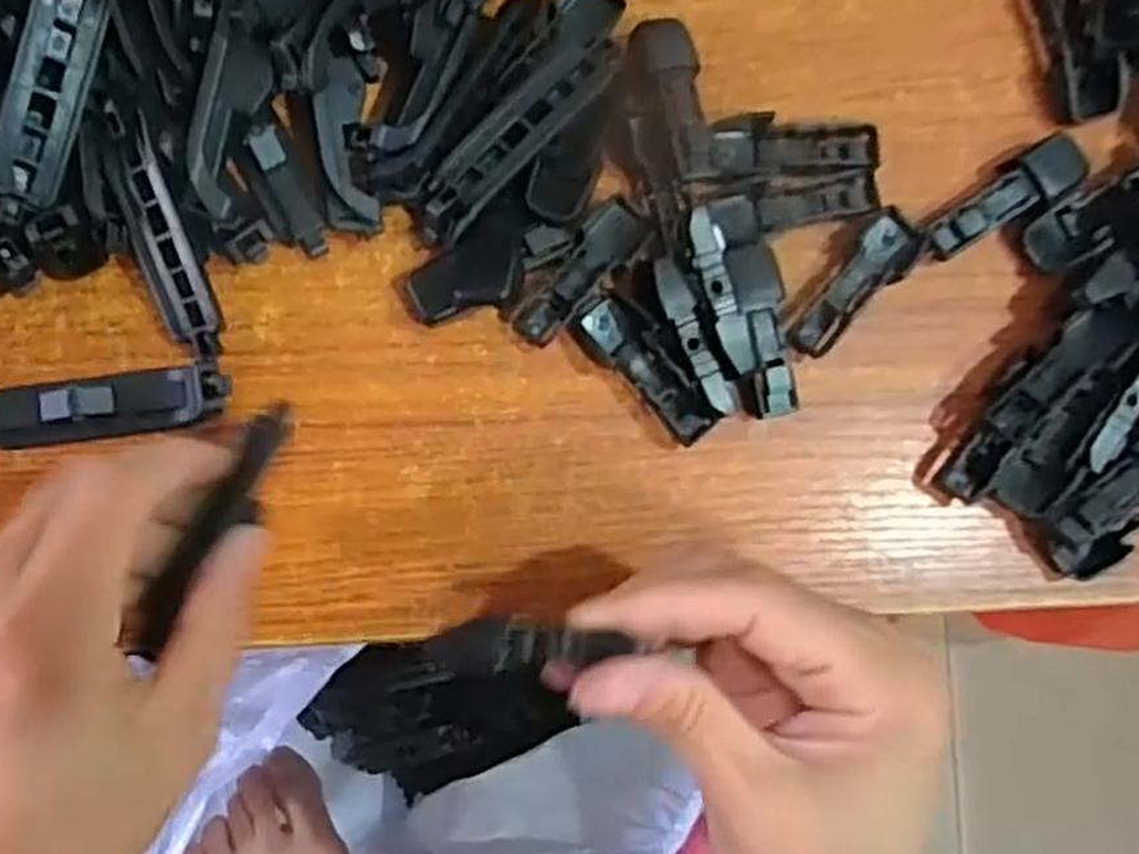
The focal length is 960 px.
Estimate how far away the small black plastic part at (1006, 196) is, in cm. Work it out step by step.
Opposite edges: (924, 249), (1081, 150)
Real span ≈ 5.7 cm
Apparent span = √((1081 − 924)² + (249 − 150)²) = 186 px
Distance = focal length × real span ÷ apparent span = 960 × 5.7 ÷ 186 = 29.4 cm
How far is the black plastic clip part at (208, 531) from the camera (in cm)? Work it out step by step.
Opposite edges: (291, 410), (132, 656)
Real span ≈ 7.6 cm
Apparent span = √((291 − 132)² + (656 − 410)²) = 293 px
Distance = focal length × real span ÷ apparent span = 960 × 7.6 ÷ 293 = 24.9 cm
